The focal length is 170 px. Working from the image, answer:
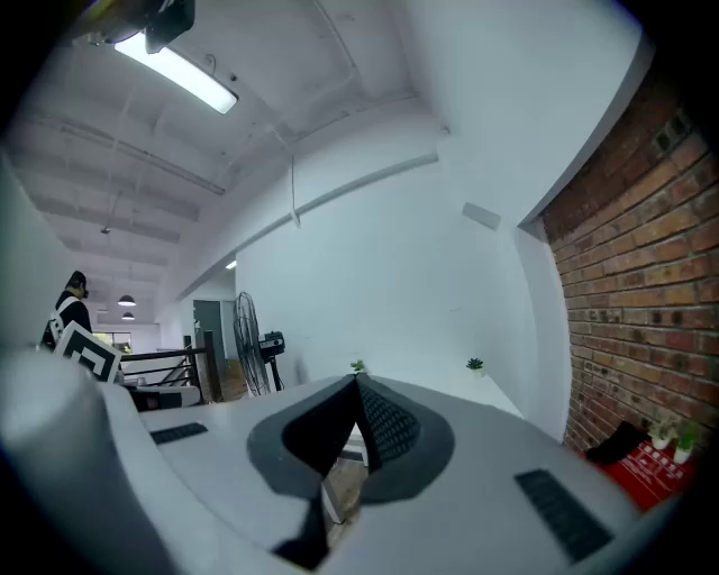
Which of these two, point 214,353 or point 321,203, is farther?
point 214,353

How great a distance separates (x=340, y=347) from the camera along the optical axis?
1100mm

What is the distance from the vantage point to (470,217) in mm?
865

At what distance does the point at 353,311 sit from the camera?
1.095 meters

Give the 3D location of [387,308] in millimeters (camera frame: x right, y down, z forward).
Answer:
(169, 116, 1015)

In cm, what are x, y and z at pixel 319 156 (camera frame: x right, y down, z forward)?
(-35.6, -119.6, 128.4)

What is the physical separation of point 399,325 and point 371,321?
175mm

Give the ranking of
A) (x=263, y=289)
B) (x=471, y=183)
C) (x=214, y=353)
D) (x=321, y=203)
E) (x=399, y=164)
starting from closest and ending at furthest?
(x=471, y=183), (x=399, y=164), (x=321, y=203), (x=263, y=289), (x=214, y=353)

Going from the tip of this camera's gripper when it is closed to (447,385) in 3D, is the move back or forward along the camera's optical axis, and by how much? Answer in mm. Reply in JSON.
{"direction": "forward", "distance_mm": 542}

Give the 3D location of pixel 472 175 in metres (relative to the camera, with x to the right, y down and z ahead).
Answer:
(0.630, -0.633, 0.738)

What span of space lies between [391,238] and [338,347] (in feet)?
2.613

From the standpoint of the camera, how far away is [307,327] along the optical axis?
3.993 feet

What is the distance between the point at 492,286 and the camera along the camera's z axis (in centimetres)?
80.1

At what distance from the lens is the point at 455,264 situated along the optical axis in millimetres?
891

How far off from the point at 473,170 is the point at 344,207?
2.911ft

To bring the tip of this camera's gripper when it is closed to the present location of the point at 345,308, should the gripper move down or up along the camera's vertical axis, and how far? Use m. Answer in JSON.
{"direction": "down", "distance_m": 0.074}

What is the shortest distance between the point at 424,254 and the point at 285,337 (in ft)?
3.911

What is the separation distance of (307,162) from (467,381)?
1.990m

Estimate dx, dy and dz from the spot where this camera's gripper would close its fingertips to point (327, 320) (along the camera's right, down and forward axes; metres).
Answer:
(-0.213, 0.166, 1.051)

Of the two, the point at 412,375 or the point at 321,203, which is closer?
the point at 412,375

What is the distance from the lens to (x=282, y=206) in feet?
4.518

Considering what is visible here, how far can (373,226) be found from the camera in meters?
1.099

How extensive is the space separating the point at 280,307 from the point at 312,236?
640 mm

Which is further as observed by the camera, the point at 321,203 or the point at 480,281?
the point at 321,203

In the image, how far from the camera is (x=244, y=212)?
1634mm

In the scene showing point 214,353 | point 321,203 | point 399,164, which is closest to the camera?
point 399,164

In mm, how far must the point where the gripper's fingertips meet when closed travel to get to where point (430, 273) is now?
945
